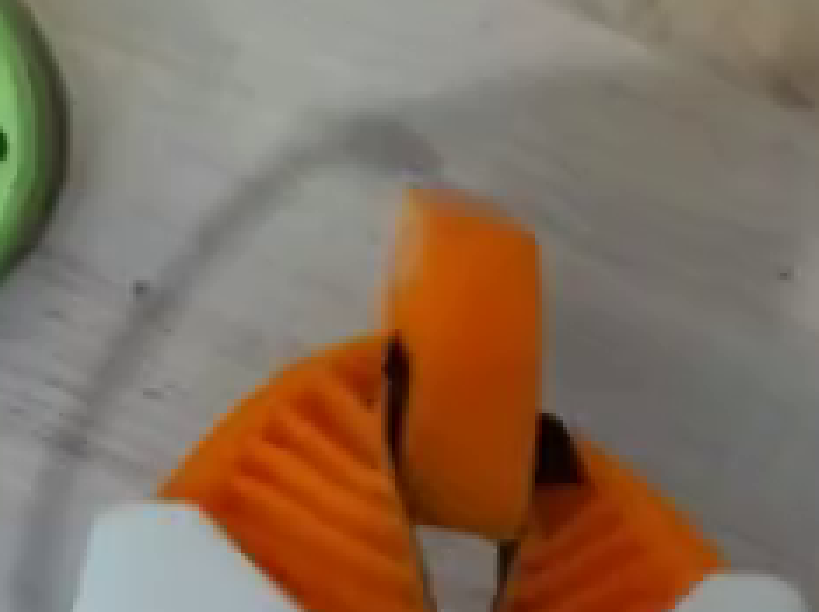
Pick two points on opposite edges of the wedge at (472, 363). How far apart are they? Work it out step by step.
Physical size ~ 2.1 cm
Edge pixels: (404, 363), (544, 363)
Size in the image = 544 - 404 = 140 px
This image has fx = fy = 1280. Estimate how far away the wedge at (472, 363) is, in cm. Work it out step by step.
Distance = focal length * physical size / size in the image = 1280 * 2.1 / 140 = 19.2 cm
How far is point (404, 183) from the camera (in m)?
0.288
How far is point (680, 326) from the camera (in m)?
0.293
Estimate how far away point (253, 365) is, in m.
0.293
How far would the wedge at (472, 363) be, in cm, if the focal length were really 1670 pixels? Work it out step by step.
Distance = focal length * physical size / size in the image = 1670 * 2.1 / 140 = 25.1 cm
